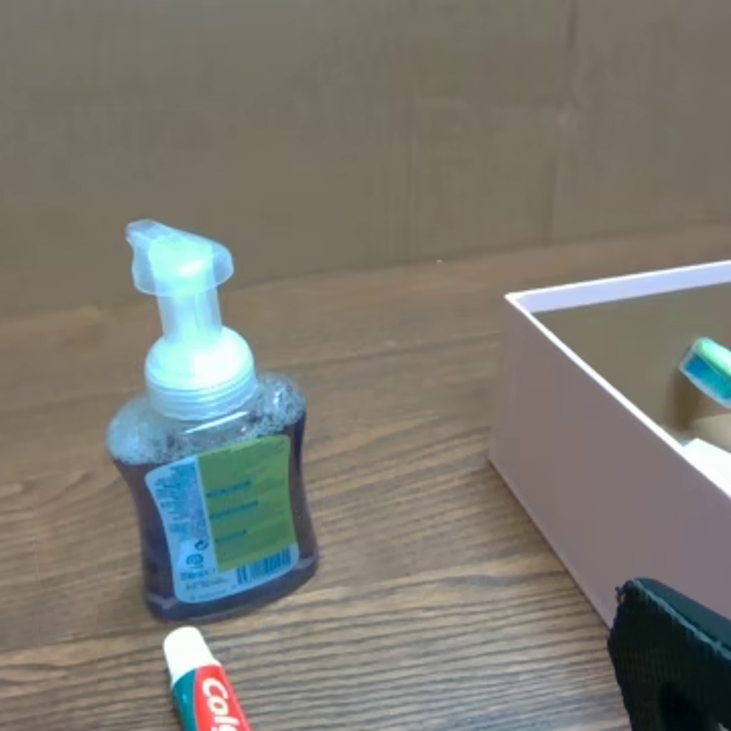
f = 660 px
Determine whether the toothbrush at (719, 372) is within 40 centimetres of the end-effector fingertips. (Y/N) Y
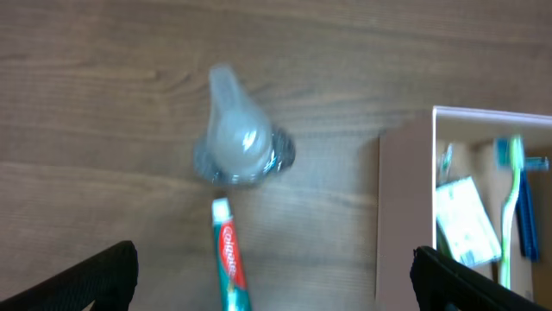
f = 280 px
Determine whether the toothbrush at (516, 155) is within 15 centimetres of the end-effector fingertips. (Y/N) N
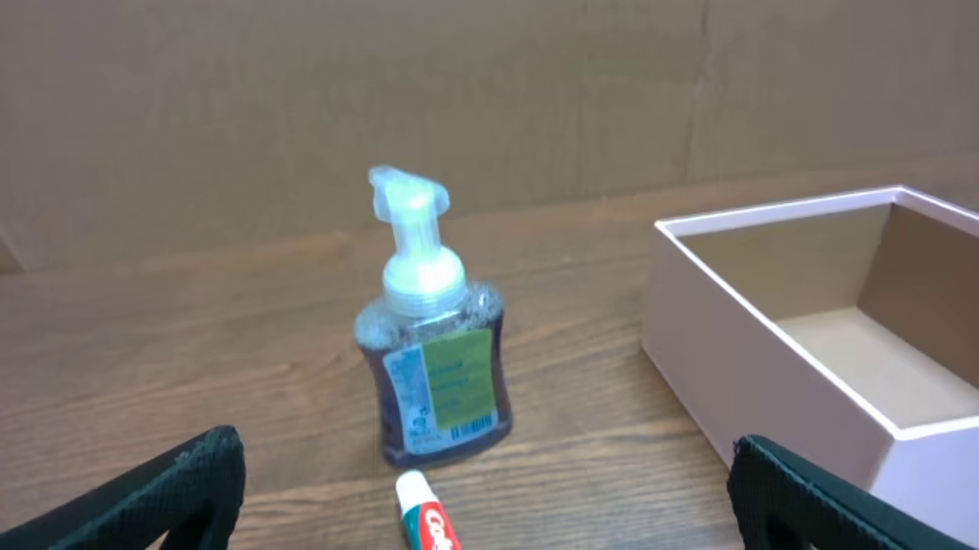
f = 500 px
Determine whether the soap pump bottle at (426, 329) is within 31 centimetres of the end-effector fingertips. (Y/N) Y
